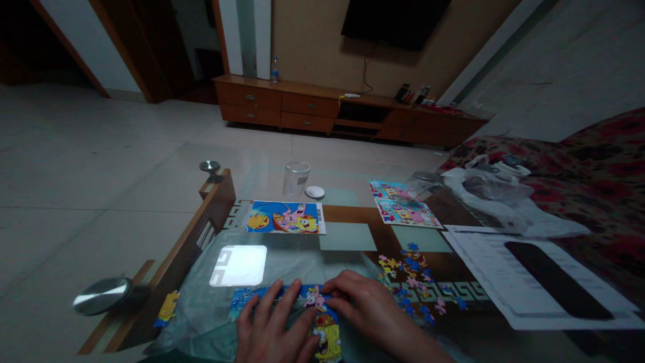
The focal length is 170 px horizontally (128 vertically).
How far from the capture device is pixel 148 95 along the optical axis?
58.91 inches

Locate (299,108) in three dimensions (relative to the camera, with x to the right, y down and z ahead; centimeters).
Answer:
(-19.1, -78.6, 135.7)

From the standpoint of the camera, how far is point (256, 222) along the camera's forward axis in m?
0.335

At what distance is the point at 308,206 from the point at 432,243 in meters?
0.298

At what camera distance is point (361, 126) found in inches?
64.05

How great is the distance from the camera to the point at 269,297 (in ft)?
0.690

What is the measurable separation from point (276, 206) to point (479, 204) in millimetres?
589

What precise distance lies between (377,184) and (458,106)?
195.1 cm

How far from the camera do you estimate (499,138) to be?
3.041ft

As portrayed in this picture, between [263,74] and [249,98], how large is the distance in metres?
0.399

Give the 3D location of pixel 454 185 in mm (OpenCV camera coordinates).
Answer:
(426, 15, 577)

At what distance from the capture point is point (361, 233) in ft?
1.223

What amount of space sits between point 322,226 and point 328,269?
144 mm

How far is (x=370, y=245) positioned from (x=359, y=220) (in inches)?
18.16

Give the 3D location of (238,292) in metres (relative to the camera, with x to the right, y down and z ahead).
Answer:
(-0.126, 0.219, 0.236)

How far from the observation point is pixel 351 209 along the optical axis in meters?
1.048

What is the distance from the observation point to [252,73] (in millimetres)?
1383

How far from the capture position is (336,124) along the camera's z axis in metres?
1.527
